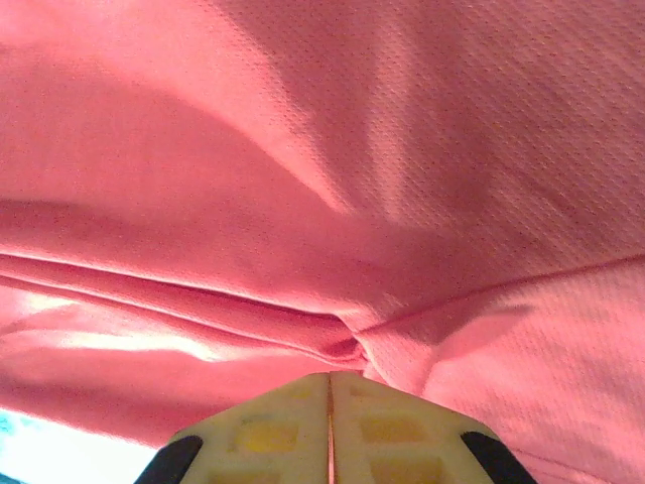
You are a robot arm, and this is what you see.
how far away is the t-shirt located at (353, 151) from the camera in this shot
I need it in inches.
4.3in

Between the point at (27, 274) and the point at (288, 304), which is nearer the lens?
The point at (288, 304)

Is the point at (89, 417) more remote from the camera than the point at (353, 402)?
Yes

